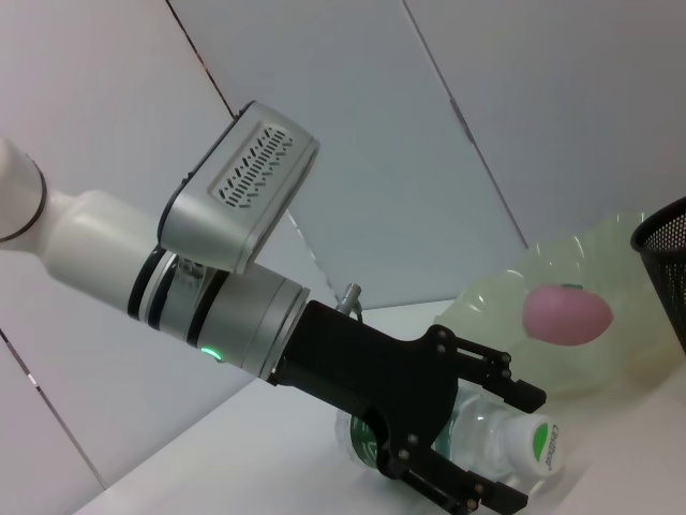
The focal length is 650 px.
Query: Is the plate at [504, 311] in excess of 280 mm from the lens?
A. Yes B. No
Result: A
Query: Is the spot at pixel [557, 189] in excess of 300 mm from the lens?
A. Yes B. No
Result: A
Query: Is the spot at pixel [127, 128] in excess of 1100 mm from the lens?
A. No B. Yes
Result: A
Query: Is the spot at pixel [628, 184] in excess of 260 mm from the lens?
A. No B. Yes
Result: B
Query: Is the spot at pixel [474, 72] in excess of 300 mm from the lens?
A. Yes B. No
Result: A
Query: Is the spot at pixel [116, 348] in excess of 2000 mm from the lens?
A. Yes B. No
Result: B
